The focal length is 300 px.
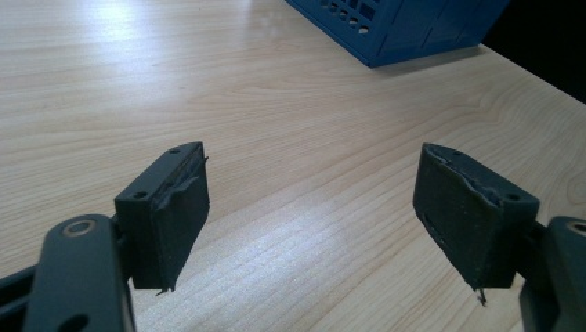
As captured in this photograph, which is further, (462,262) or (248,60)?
(248,60)

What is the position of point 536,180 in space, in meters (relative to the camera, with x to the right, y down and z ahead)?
(0.218, 0.013, 0.266)

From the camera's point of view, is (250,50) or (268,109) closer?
(268,109)

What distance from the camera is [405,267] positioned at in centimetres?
18.1

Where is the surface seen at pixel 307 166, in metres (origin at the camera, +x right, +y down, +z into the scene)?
(0.010, 0.000, 0.218)

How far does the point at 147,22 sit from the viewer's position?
0.986ft

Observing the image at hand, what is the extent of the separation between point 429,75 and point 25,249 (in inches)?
15.29

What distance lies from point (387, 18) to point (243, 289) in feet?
0.93

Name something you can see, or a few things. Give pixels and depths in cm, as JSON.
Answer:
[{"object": "blue basket", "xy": [393, 28], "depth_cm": 30.9}]

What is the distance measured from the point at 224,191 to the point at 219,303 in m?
0.07

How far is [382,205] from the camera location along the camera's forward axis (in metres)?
0.21

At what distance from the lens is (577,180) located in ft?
0.91

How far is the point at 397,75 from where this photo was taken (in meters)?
0.34

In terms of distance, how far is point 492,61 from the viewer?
0.42 metres

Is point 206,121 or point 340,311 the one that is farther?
point 206,121

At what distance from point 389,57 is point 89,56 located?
29.7 cm

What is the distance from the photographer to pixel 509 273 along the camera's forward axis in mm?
76

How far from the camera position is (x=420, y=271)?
182 millimetres
